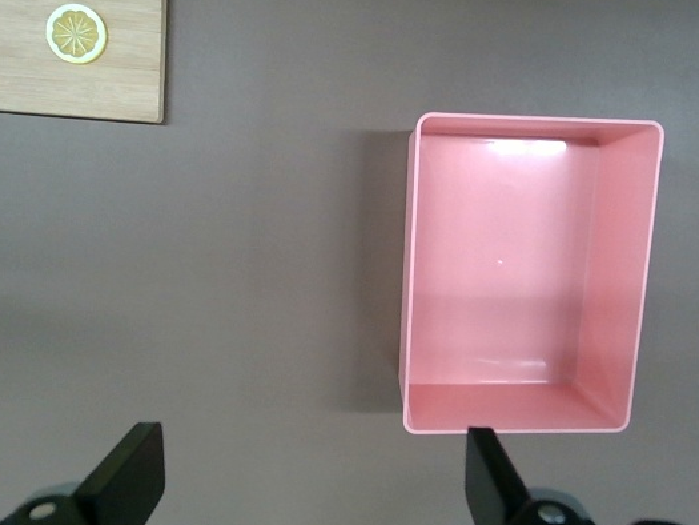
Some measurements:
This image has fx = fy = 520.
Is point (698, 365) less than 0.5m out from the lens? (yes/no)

No

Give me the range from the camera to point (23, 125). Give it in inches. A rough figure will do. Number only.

22

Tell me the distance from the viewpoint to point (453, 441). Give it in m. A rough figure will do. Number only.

0.64

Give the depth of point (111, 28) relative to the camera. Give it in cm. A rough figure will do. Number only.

53

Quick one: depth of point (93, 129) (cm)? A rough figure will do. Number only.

56

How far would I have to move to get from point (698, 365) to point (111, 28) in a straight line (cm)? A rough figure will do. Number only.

79

